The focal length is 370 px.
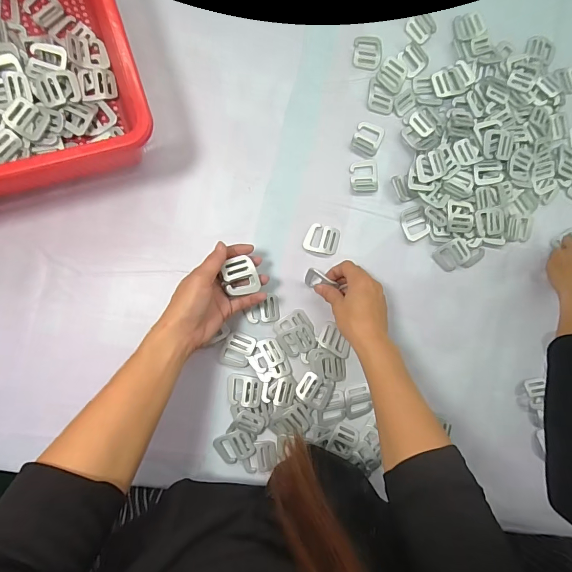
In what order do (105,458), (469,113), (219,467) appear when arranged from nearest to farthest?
1. (105,458)
2. (219,467)
3. (469,113)

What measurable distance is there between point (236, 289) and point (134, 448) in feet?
0.629

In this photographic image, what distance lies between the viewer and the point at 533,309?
56.0 centimetres

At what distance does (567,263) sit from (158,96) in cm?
58.6

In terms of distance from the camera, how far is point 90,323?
0.462 m

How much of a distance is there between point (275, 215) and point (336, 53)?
246 mm

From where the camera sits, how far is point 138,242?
47.4 cm

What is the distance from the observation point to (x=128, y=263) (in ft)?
1.545

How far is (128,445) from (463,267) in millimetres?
485

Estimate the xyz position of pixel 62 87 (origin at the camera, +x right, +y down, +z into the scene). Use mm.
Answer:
(-274, -243, 449)

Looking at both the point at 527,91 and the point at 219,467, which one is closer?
the point at 219,467

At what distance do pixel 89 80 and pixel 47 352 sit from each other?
34.5 centimetres

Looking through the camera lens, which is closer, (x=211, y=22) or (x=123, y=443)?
(x=123, y=443)

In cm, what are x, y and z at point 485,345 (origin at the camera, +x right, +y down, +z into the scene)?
(30.1, 8.9, 55.3)

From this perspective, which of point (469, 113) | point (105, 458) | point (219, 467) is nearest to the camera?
point (105, 458)

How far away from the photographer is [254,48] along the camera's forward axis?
20.16 inches

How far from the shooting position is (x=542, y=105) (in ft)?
1.812

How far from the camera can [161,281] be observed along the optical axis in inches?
18.73

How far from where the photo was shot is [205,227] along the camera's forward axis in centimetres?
48.5

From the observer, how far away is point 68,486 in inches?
10.51

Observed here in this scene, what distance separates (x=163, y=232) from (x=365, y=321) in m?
0.281

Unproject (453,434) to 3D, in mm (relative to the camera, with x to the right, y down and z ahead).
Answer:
(244, 217, 534)

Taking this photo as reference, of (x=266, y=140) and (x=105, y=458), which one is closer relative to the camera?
(x=105, y=458)
